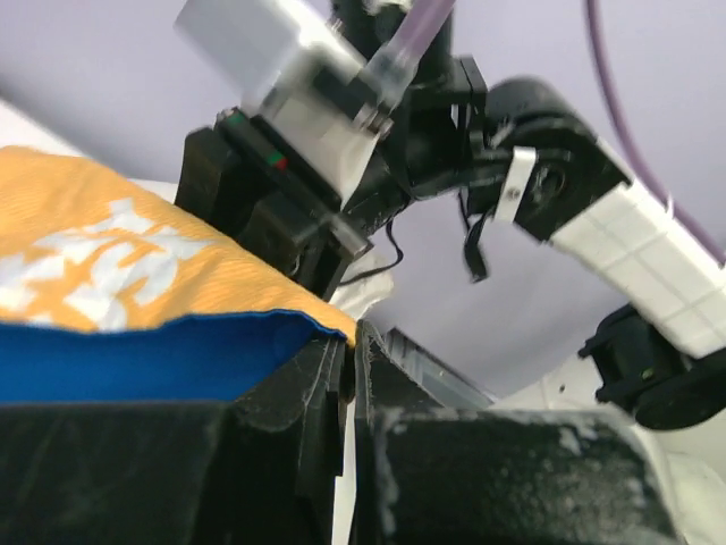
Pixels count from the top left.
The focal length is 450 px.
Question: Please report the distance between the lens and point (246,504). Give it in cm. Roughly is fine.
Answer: About 4 cm from the camera.

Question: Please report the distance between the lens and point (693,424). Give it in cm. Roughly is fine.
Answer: About 34 cm from the camera.

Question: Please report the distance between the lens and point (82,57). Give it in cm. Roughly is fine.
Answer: About 59 cm from the camera.

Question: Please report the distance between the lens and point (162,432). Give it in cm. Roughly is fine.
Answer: About 3 cm from the camera.

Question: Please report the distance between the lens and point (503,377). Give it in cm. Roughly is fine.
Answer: About 83 cm from the camera.

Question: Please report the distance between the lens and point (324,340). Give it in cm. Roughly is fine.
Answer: About 12 cm from the camera.

